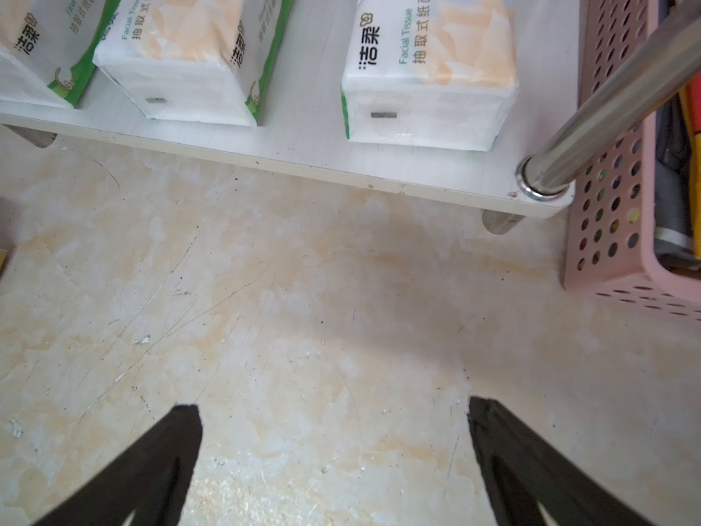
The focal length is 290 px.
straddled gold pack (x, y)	straddled gold pack not visible
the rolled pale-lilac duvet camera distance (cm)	can't see any rolled pale-lilac duvet
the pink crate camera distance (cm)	21
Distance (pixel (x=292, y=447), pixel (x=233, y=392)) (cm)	6
